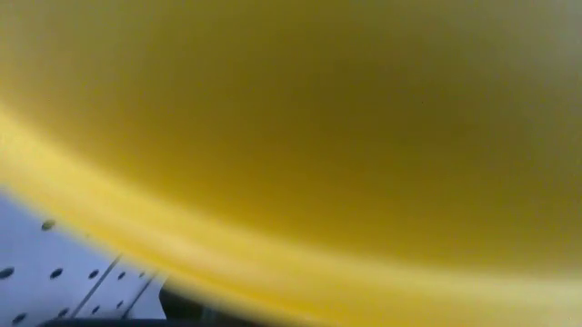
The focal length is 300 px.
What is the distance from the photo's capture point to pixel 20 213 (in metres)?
0.114
